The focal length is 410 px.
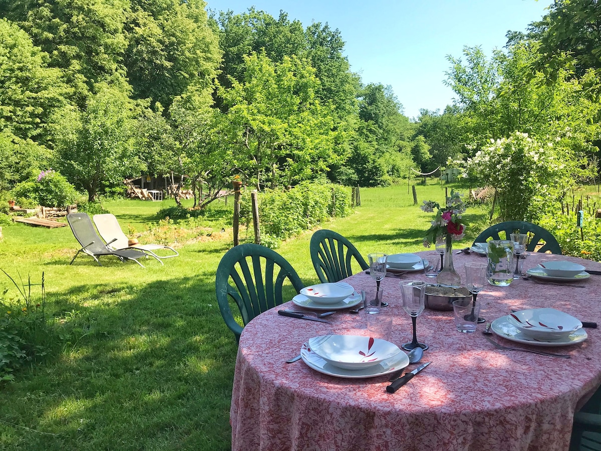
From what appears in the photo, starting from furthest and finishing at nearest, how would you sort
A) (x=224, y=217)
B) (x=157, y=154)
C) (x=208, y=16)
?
(x=208, y=16), (x=157, y=154), (x=224, y=217)

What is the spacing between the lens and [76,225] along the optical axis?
272 inches

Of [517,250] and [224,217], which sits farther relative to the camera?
[224,217]

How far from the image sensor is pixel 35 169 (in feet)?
50.3

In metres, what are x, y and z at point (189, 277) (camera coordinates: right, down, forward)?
(-1.60, 0.75, 5.96)

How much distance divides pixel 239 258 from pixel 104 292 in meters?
3.59

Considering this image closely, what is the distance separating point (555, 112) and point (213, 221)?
878 centimetres

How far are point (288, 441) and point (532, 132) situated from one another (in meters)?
8.47

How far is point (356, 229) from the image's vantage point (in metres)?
10.6

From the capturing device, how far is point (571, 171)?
22.8 ft

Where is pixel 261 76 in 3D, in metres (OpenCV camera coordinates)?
(-1.29, -4.88, 13.53)

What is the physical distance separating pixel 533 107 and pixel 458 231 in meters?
7.57

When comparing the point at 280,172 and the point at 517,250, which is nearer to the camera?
the point at 517,250

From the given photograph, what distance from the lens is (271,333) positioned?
5.44 ft

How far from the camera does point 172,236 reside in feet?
31.2

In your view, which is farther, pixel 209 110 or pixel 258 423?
pixel 209 110

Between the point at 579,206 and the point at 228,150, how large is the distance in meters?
9.96

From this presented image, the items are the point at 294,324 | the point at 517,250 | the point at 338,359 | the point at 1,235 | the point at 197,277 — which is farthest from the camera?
the point at 1,235

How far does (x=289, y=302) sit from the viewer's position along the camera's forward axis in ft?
6.79

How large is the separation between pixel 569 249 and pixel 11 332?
5.86 m

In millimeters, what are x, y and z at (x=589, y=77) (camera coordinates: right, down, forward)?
(3677, -1878, 5266)

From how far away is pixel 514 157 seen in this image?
6.44 metres

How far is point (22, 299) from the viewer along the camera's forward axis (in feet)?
16.2
